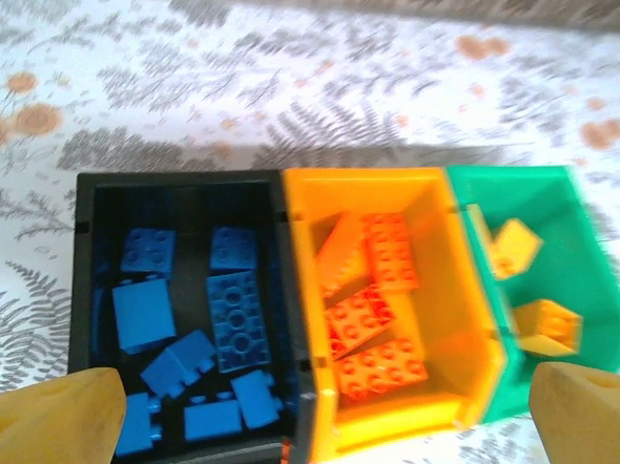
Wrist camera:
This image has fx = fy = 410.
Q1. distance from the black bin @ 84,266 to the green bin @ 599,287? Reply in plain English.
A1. Taking depth into account, the black bin @ 84,266 and the green bin @ 599,287 are 353 millimetres apart.

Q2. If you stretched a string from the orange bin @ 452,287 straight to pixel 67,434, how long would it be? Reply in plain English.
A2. Between the orange bin @ 452,287 and pixel 67,434, the distance is 253 millimetres.

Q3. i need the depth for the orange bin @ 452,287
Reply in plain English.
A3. Seen from the camera, the orange bin @ 452,287 lies at a depth of 283 millimetres.

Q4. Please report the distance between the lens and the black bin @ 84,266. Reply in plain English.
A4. The black bin @ 84,266 sits 217 millimetres from the camera.

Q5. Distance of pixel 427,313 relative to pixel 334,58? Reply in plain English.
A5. Pixel 427,313 lies at a distance from pixel 334,58 of about 276 millimetres.

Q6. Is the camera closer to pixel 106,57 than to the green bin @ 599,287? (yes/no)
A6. no

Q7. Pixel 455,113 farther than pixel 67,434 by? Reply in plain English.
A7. Pixel 455,113 is farther from the camera than pixel 67,434 by 361 millimetres.

